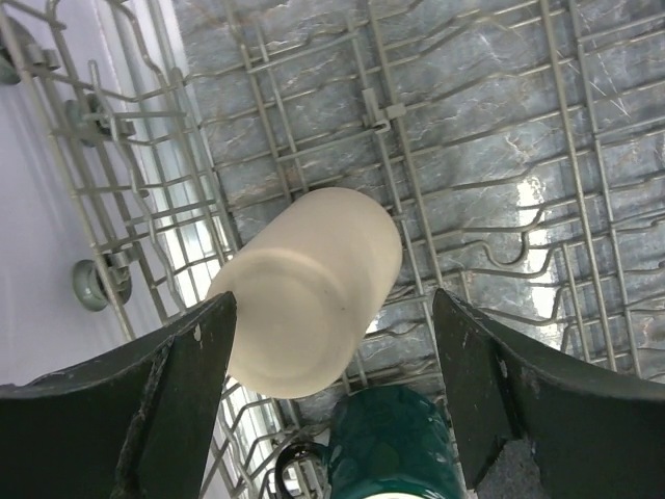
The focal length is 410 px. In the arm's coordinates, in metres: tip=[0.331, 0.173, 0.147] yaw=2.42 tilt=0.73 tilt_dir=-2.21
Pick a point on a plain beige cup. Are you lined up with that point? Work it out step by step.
Plain beige cup: pixel (310, 283)
Where the gripper would land if lowered straight down: (333, 301)
Error right in the picture ~ -0.008 m
Error up in the picture ~ 0.008 m
Picture right, in the arm's axes = (cos(yaw), sin(yaw)) = (cos(2.42), sin(2.42)) = (-0.751, 0.661)
Picture up, in the arm's axes = (-sin(yaw), cos(yaw)) = (-0.661, -0.751)
Move = error right * picture right + error up * picture up = -0.008 * (-0.751, 0.661) + 0.008 * (-0.661, -0.751) = (0.001, -0.011) m
New position = tip + move = (0.331, 0.173) + (0.001, -0.011) = (0.332, 0.162) m
Length of the move = sqrt(0.001**2 + (-0.011)**2) = 0.011 m
Lined up (within 0.02 m)? 0.011 < 0.02, so yes
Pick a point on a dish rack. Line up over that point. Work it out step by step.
Dish rack: pixel (502, 124)
Where the gripper would land if lowered straight down: (333, 301)
Error right in the picture ~ 0.099 m
Error up in the picture ~ 0.081 m
Picture right, in the arm's axes = (cos(yaw), sin(yaw)) = (cos(2.42), sin(2.42)) = (-0.751, 0.661)
Picture up, in the arm's axes = (-sin(yaw), cos(yaw)) = (-0.661, -0.751)
Move = error right * picture right + error up * picture up = 0.099 * (-0.751, 0.661) + 0.081 * (-0.661, -0.751) = (-0.128, 0.005) m
New position = tip + move = (0.331, 0.173) + (-0.128, 0.005) = (0.203, 0.178) m
Length of the move = sqrt((-0.128)**2 + 0.005**2) = 0.128 m
Lined up before the move (within 0.02 m)? 0.128 >= 0.02, so no
